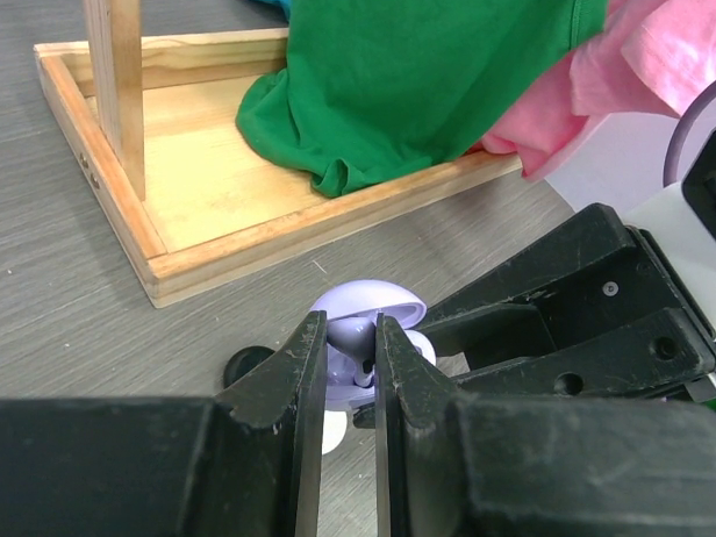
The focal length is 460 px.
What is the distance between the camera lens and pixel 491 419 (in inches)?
1.35

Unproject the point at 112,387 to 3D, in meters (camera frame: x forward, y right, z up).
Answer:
(0.304, -0.167, -0.081)

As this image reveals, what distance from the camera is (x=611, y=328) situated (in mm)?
178

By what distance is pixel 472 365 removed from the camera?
8.89 inches

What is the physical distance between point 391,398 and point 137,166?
0.326m

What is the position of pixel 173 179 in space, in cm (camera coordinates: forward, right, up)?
(40.1, -16.3, 7.9)

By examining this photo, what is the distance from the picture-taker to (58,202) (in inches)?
14.01

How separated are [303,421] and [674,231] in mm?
167

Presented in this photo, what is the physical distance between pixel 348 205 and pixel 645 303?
266 millimetres

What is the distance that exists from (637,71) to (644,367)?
9.51 inches

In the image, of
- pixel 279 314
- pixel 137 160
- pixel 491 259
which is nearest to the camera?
pixel 137 160

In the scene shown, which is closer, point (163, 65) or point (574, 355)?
point (574, 355)

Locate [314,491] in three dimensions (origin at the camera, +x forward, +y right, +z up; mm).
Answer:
(99, -10, -49)

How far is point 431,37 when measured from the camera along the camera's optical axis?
0.381 meters

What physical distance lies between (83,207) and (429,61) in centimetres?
31.4

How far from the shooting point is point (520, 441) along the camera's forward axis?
33 millimetres

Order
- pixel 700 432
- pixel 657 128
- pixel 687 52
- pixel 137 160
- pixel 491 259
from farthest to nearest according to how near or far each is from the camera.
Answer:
pixel 657 128 > pixel 491 259 > pixel 137 160 > pixel 687 52 > pixel 700 432

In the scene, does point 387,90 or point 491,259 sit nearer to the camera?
point 387,90

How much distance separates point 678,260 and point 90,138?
0.370m

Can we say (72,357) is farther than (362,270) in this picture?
No

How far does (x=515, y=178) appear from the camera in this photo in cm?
60.2

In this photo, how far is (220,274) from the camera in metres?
0.354

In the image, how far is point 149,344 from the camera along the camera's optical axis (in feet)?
1.073
